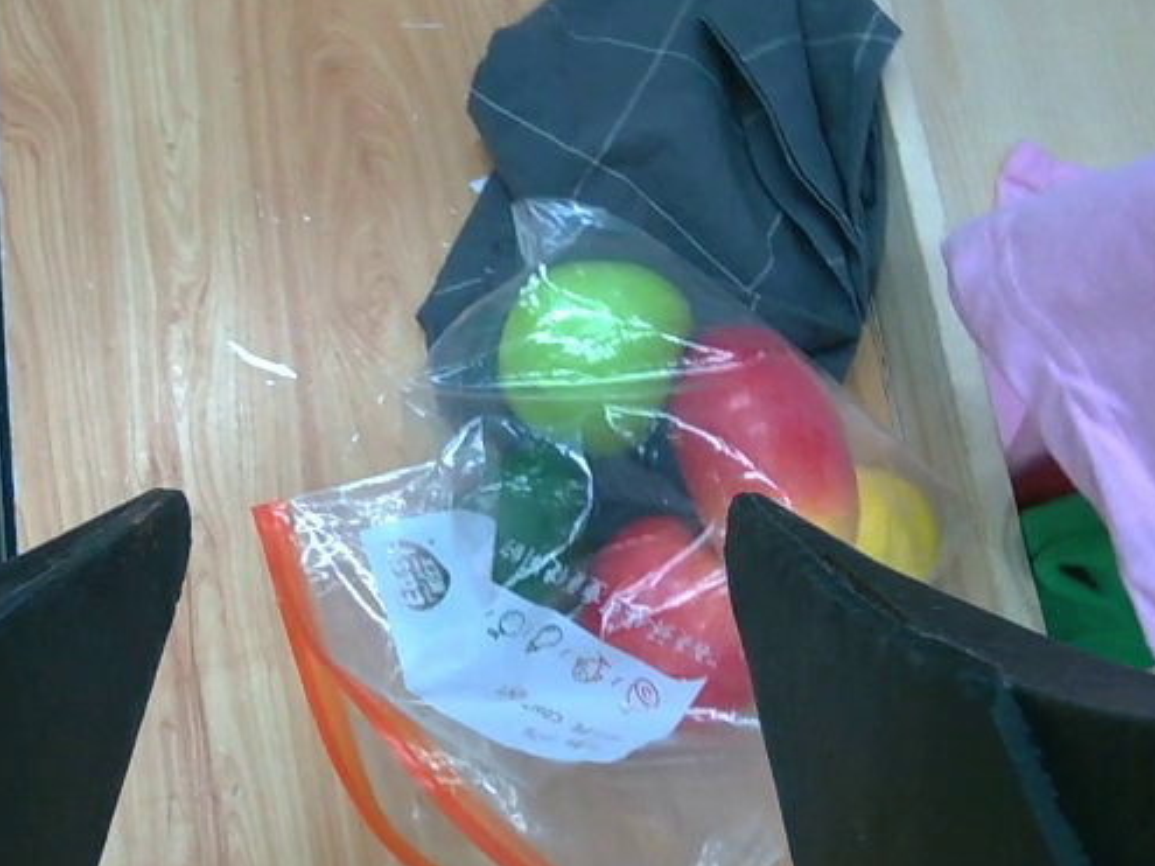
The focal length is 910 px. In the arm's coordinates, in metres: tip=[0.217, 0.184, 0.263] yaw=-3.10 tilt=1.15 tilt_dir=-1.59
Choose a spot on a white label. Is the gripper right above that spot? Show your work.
White label: at (512, 671)
Where the gripper would land: (407, 591)
Gap right in the image ≈ 0.035 m
Gap up in the image ≈ -0.026 m
Image right, in the arm's axes = (cos(yaw), sin(yaw)) = (cos(-3.10), sin(-3.10)) = (-0.999, -0.042)
Image up, in the arm's axes = (-sin(yaw), cos(yaw)) = (0.042, -0.999)
Move = gap right × image right + gap up × image up = 0.035 × (-0.999, -0.042) + (-0.026) × (0.042, -0.999) = (-0.036, 0.025) m
Target = tip + move = (0.217, 0.184) + (-0.036, 0.025) = (0.181, 0.209) m
Length of the move = √((-0.036)² + 0.025²) = 0.044 m
Lined up (within 0.02 m)? 0.044 ≥ 0.02, so no
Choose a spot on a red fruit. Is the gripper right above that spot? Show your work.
Red fruit: at (757, 425)
Where the gripper would land: (407, 591)
Gap right in the image ≈ 0.119 m
Gap up in the image ≈ 0.056 m
Image right, in the arm's axes = (cos(yaw), sin(yaw)) = (cos(-3.10), sin(-3.10)) = (-0.999, -0.042)
Image up, in the arm's axes = (-sin(yaw), cos(yaw)) = (0.042, -0.999)
Move = gap right × image right + gap up × image up = 0.119 × (-0.999, -0.042) + 0.056 × (0.042, -0.999) = (-0.117, -0.061) m
Target = tip + move = (0.217, 0.184) + (-0.117, -0.061) = (0.100, 0.123) m
Length of the move = √((-0.117)² + (-0.061)²) = 0.132 m
Lined up (within 0.02 m)? 0.132 ≥ 0.02, so no
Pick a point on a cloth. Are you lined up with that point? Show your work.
Cloth: at (689, 89)
Where the gripper would land: (407, 591)
Gap right in the image ≈ 0.128 m
Gap up in the image ≈ 0.236 m
Image right, in the arm's axes = (cos(yaw), sin(yaw)) = (cos(-3.10), sin(-3.10)) = (-0.999, -0.042)
Image up, in the arm's axes = (-sin(yaw), cos(yaw)) = (0.042, -0.999)
Move = gap right × image right + gap up × image up = 0.128 × (-0.999, -0.042) + 0.236 × (0.042, -0.999) = (-0.118, -0.241) m
Target = tip + move = (0.217, 0.184) + (-0.118, -0.241) = (0.099, -0.057) m
Length of the move = √((-0.118)² + (-0.241)²) = 0.268 m
Lined up (within 0.02 m)? 0.268 ≥ 0.02, so no
